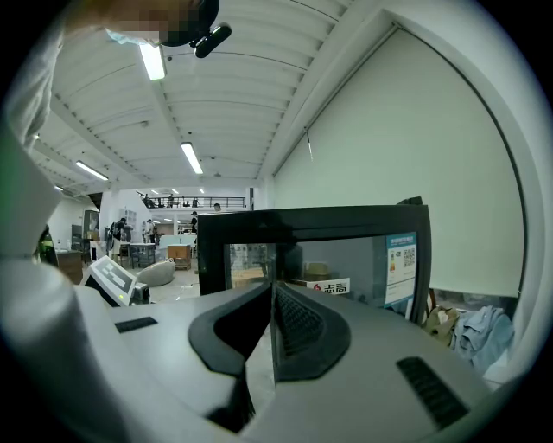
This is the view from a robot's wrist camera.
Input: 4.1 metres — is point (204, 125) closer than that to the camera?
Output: Yes
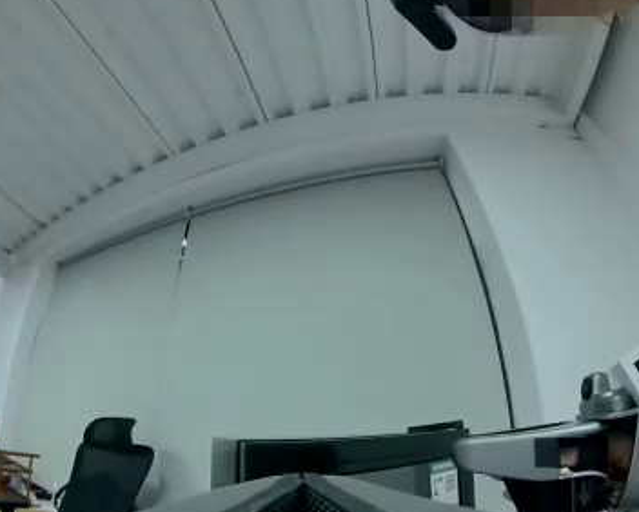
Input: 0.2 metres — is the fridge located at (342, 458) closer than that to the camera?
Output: No
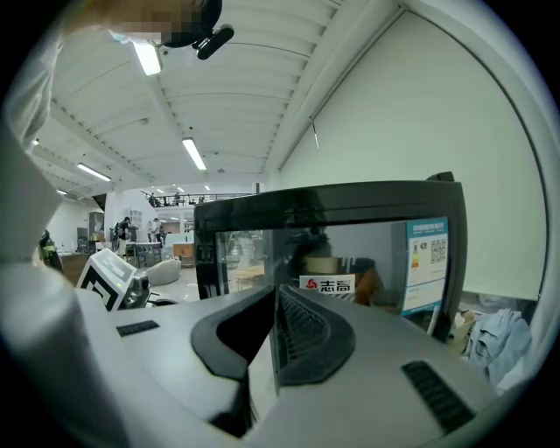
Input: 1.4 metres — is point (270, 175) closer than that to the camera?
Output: No
